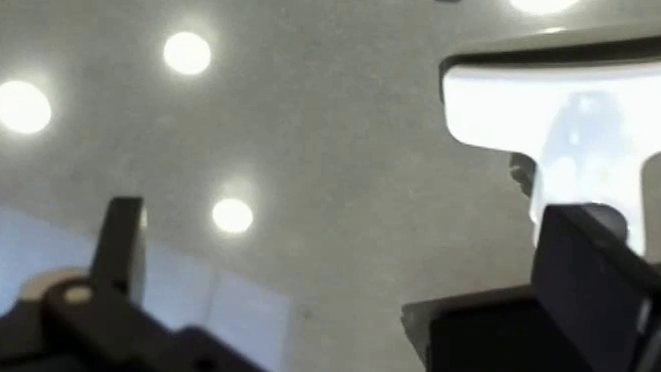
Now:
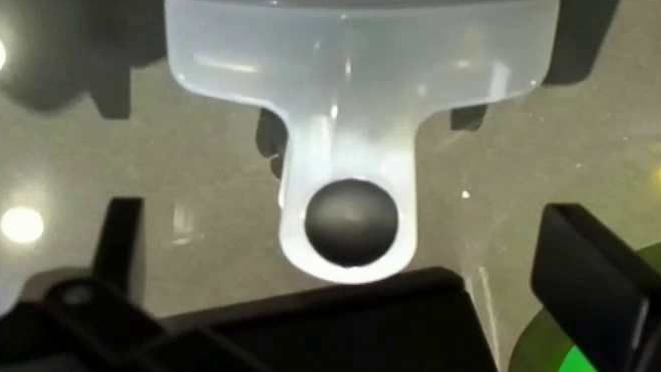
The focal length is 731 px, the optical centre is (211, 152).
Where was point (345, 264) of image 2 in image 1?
hidden
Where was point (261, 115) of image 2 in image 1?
[516, 156]
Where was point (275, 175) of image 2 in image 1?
[526, 194]
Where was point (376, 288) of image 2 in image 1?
hidden
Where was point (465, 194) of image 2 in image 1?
out of view
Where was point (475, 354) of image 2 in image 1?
out of view
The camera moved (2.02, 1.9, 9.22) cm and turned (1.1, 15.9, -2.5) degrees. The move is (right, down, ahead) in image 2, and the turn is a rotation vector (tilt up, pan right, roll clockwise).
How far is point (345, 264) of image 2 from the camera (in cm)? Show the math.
Same point in image 1: hidden, so can't triangulate
Estimated depth ≈ 17.2 cm
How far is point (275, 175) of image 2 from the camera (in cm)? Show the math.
Same point in image 1: (526, 194)
Lens distortion: small
Without the rotation = (526, 194) rotated by (-1.1, -15.9, 2.5) degrees = (304, 213)
Parallax in y = 213 - 175 = 38 px
Pixels from centre = 213 - 152 = 61 px
Depth = (focal length * move down - pixels from centre * move ahead) / parallax = (731 * 1.9 - 61 * 9.22) / 38 = (1388.9 - 562.42) / 38 = 826.48 / 38 = 21.7 cm
